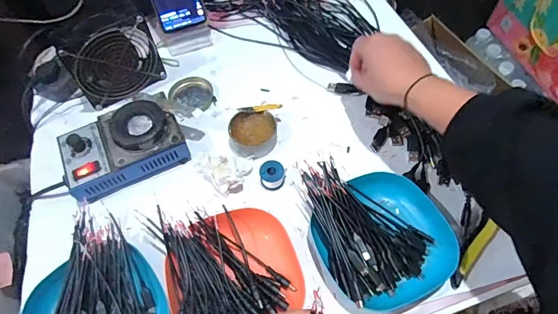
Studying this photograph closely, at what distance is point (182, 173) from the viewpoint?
1.618 ft

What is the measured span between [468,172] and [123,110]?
0.395 m

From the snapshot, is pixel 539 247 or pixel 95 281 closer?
pixel 539 247

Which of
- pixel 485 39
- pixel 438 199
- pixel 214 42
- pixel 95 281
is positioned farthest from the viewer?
pixel 485 39

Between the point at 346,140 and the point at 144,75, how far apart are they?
1.012 feet

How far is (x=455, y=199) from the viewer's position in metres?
0.461

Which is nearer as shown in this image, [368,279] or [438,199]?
[368,279]

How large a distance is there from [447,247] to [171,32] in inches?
19.71

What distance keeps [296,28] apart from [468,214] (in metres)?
0.373

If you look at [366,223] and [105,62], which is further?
[105,62]

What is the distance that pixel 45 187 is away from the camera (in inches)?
19.45

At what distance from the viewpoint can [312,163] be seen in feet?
1.484

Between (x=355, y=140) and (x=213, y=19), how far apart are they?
33.2 centimetres

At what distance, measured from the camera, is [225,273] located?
0.409 meters

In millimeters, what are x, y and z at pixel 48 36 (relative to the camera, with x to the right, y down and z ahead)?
(-299, -156, 490)

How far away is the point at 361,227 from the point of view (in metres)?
0.423

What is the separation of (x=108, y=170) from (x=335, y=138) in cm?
29.2

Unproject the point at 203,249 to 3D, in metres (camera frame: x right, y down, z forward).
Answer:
(-0.082, 0.100, 0.415)

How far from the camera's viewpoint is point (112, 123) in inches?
18.49

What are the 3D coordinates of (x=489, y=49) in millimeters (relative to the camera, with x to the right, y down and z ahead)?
(529, -269, 995)

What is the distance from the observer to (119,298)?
0.400 meters

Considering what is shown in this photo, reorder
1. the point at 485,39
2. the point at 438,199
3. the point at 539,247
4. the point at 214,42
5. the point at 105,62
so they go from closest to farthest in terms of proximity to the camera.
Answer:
the point at 539,247 < the point at 438,199 < the point at 105,62 < the point at 214,42 < the point at 485,39

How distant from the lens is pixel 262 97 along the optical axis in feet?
1.844
